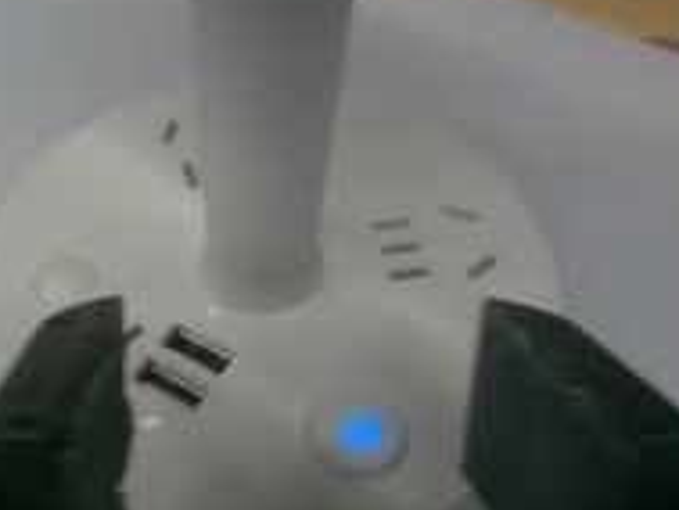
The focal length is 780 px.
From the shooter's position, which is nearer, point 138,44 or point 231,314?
point 231,314

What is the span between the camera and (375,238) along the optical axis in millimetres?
159

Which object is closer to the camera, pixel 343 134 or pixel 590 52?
pixel 343 134

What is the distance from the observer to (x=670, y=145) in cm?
23.0

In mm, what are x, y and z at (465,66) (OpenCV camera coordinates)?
(36, -55, 244)

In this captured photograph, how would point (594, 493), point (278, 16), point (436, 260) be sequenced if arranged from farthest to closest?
point (436, 260) → point (278, 16) → point (594, 493)

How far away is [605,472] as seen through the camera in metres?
0.075

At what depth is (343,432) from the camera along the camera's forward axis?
131mm

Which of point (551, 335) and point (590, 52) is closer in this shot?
point (551, 335)

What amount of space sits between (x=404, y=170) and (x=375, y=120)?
0.016 meters

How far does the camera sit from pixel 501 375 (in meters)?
0.094

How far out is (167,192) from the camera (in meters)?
0.161

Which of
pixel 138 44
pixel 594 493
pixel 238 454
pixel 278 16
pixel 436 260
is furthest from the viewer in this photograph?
pixel 138 44

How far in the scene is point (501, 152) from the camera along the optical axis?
22.2cm

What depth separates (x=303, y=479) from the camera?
0.412 feet

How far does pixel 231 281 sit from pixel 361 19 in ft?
0.456

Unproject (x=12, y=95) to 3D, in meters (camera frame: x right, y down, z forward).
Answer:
(-0.094, -0.047, 0.218)

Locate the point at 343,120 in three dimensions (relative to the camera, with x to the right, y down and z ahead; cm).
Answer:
(0.0, -3.0, 18.0)

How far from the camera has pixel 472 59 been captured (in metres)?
0.247

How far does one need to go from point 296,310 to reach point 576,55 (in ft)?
0.489

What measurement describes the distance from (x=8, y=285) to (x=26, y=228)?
15 mm

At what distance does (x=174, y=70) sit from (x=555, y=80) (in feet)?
0.365

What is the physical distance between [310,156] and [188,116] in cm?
6.2
